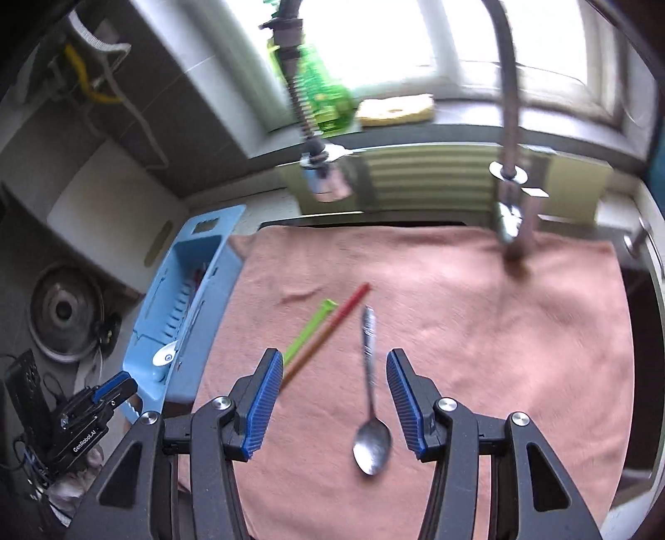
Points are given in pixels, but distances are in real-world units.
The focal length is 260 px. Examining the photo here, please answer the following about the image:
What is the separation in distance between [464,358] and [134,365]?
1.629 feet

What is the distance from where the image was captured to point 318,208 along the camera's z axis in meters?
0.40

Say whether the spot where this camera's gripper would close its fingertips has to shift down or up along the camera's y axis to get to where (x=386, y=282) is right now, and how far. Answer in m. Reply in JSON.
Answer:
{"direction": "up", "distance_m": 0.043}

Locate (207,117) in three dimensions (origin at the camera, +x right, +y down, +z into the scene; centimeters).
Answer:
(-24.0, -32.5, 36.3)

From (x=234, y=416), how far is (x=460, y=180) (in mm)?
339

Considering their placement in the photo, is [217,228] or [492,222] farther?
[217,228]

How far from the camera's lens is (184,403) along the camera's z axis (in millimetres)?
288

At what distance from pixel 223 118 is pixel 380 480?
0.58 meters

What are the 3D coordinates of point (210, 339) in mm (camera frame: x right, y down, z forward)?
(-178, 73, 336)

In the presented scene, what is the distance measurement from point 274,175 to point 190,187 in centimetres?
27.4

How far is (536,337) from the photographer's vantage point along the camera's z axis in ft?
0.60

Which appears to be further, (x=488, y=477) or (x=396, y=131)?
(x=396, y=131)

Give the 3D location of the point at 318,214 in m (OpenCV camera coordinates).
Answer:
(-0.025, -0.121, 0.412)

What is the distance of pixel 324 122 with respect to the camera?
37.5 centimetres

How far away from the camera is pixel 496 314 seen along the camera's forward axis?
0.688 feet

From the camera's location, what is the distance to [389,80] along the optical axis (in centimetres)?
34.7

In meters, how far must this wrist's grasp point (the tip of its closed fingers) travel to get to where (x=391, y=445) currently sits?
0.13

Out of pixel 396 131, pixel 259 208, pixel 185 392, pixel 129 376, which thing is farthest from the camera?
pixel 259 208

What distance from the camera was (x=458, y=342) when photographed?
0.21 meters

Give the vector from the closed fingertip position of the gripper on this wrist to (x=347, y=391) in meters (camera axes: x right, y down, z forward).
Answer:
(0.012, 0.062, 0.103)

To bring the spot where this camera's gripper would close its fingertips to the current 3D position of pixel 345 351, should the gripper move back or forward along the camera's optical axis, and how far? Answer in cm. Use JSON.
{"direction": "forward", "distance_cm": 12.5}

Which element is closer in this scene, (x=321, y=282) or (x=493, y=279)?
(x=493, y=279)

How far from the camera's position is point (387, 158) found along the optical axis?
0.949 ft

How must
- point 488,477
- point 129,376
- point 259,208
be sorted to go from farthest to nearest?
1. point 259,208
2. point 129,376
3. point 488,477

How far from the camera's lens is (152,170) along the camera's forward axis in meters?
0.50

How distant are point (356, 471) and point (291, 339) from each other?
0.524 ft

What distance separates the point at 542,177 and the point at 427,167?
15.8cm
